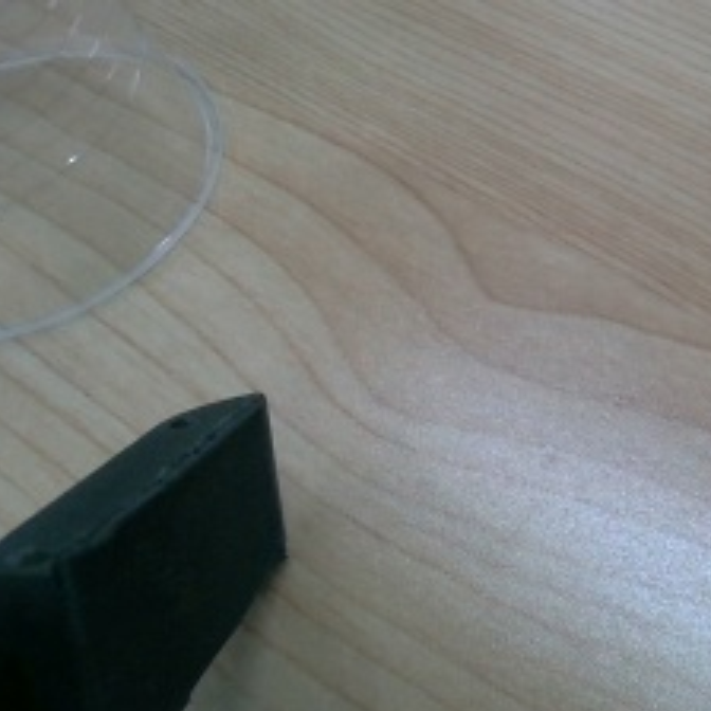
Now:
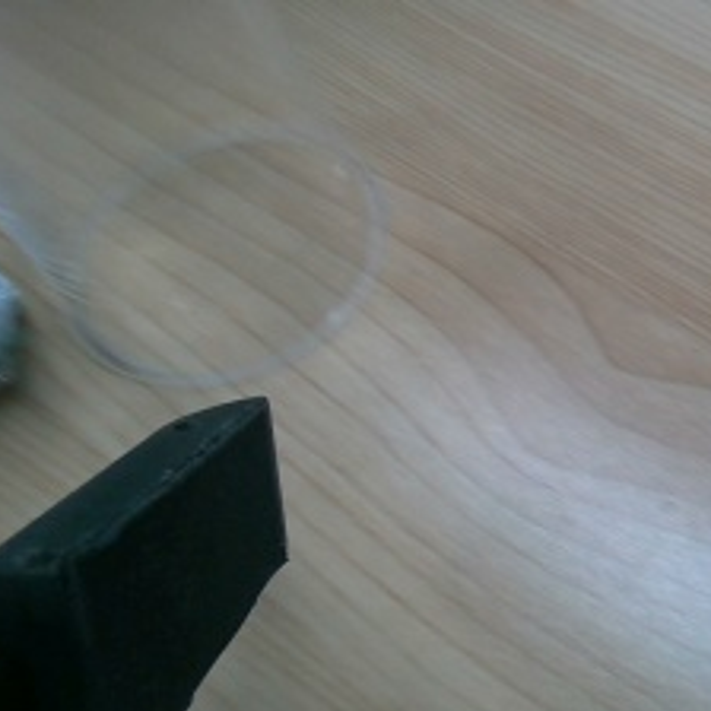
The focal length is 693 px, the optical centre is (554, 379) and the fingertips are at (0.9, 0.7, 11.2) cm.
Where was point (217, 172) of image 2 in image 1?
[22, 95]
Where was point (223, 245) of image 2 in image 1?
[23, 179]
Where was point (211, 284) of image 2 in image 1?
[4, 223]
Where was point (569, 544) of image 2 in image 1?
[425, 514]
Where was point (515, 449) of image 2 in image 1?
[364, 401]
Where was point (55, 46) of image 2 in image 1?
out of view
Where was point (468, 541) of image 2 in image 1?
[300, 517]
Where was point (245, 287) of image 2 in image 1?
[47, 225]
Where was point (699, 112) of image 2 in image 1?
[601, 9]
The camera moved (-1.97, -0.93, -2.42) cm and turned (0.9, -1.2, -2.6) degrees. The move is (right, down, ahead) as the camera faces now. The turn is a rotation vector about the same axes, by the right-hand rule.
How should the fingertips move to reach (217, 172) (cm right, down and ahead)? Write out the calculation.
Match in image 1: (22, 95)
Lens distortion: small
Without the rotation = (22, 95) rotated by (-0.9, 1.2, 2.6) degrees = (61, 89)
Parallax in x = 61 - 217 = -156 px
Pixels from centre = 61 - 554 = -493 px
Depth = (focal length · move right - pixels from centre · move ahead) / parallax = (693 · (-1.97) - (-493) · (-2.42)) / (-156) = (-1365.21 - 1193.06) / (-156) = -2558.27 / (-156) = 16.4 cm
Right of the camera = (x - centre x) · depth / focal length = (217 - 554) · 16.4 / 693 = -8.0 cm
Down from the camera = (y - centre y) · depth / focal length = (172 - 379) · 16.4 / 693 = -4.9 cm
From the fingertips = (right, down, depth) - fingertips = (-8.0, -4.9, 16.4) - (0.9, 0.7, 11.2) = (-8.9, -5.6, 5.2) cm
Between the fingers? no
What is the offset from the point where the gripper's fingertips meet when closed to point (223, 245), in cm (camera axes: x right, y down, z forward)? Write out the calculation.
Match in image 1: (23, 179)
Lens distortion: small
Without the rotation = (23, 179) rotated by (-0.9, 1.2, 2.6) degrees = (57, 171)
Parallax in x = 57 - 223 = -166 px
Pixels from centre = 57 - 554 = -497 px
Depth = (focal length · move right - pixels from centre · move ahead) / parallax = (693 · (-1.97) - (-497) · (-2.42)) / (-166) = (-1365.21 - 1202.74) / (-166) = -2567.95 / (-166) = 15.5 cm
Right of the camera = (x - centre x) · depth / focal length = (223 - 554) · 15.5 / 693 = -7.4 cm
Down from the camera = (y - centre y) · depth / focal length = (245 - 379) · 15.5 / 693 = -3.0 cm
From the fingertips = (right, down, depth) - fingertips = (-7.4, -3.0, 15.5) - (0.9, 0.7, 11.2) = (-8.3, -3.7, 4.3) cm
Between the fingers? no
